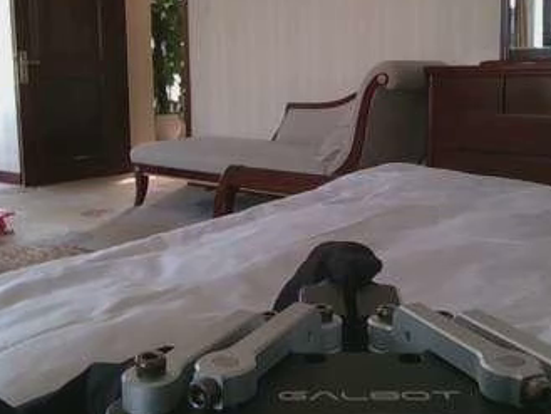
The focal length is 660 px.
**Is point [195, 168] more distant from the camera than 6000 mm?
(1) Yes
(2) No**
2

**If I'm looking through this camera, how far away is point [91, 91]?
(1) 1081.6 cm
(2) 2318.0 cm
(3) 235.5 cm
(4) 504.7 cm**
4

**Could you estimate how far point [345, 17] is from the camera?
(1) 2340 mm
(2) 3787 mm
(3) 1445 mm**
2

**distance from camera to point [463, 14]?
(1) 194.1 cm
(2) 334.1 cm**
2

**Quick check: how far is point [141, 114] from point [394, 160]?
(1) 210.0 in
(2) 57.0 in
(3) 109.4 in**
3

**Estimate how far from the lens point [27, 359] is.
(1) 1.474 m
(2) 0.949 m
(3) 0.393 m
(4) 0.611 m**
4

